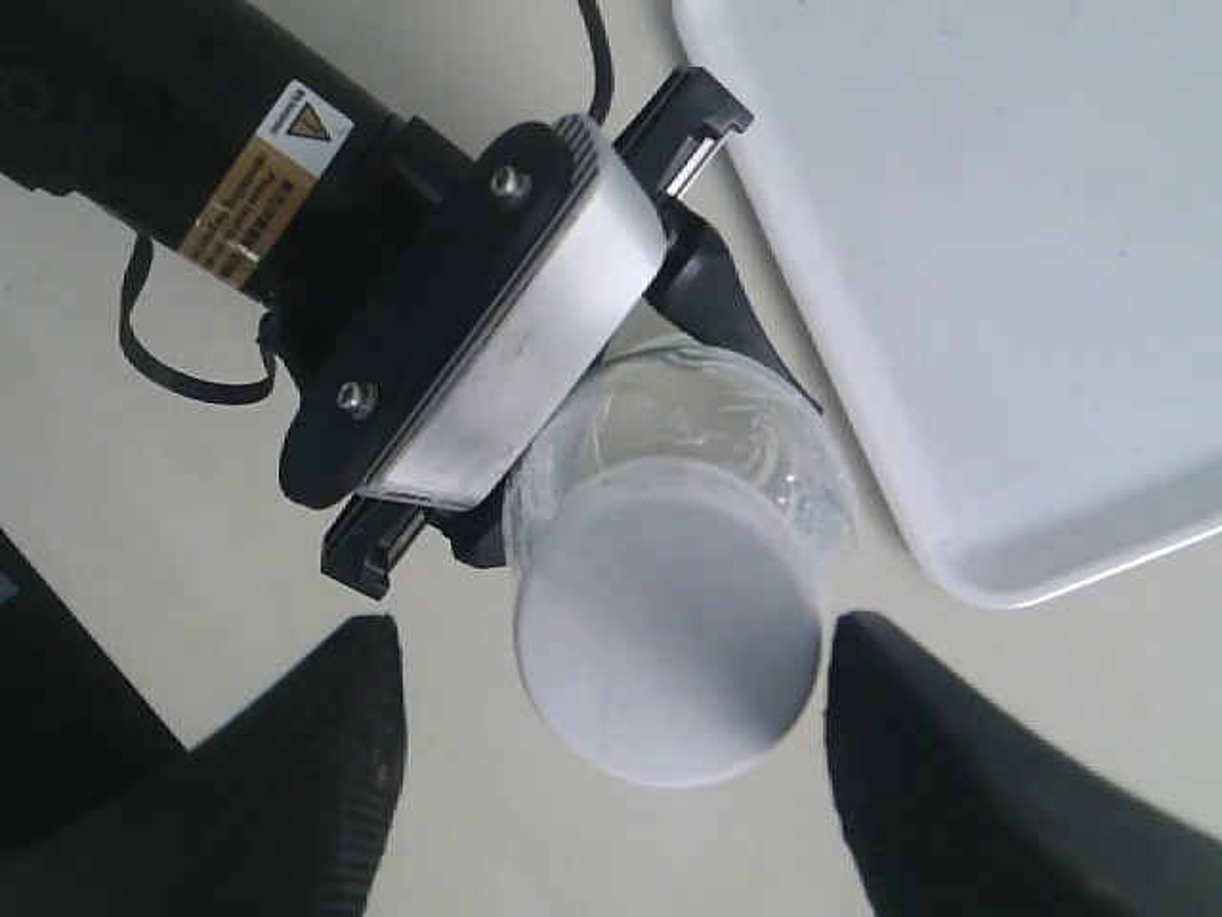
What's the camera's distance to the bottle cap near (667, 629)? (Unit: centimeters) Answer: 11.6 cm.
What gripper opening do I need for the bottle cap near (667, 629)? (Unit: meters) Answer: 0.037 m.
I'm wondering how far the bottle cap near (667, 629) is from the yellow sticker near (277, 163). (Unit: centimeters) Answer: 13.6 cm.
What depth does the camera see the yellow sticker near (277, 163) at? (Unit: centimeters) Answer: 19.6 cm.
